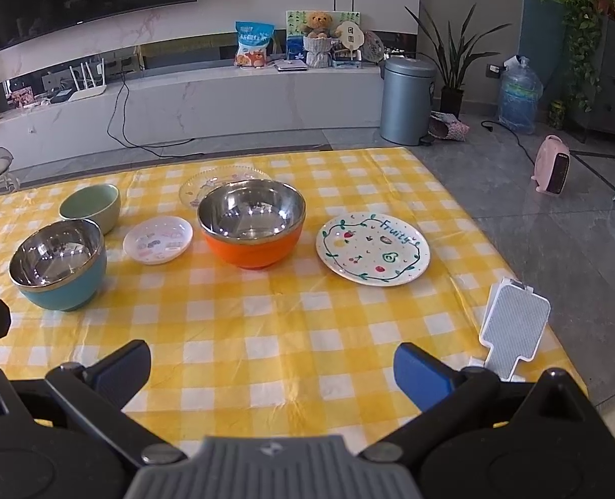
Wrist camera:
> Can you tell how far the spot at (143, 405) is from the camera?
Approximately 30 cm
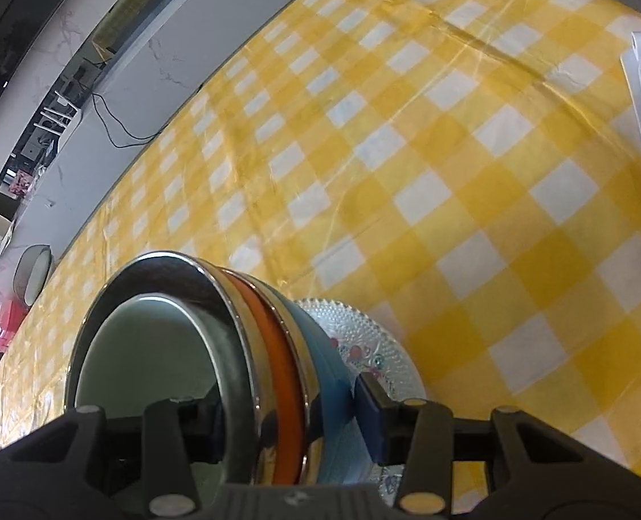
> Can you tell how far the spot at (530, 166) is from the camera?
Approximately 21 cm
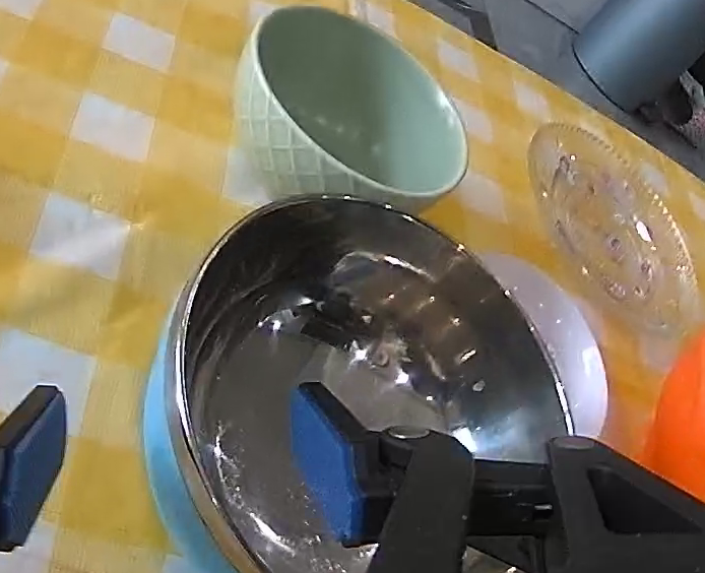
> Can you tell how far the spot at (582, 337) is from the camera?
Approximately 35 cm
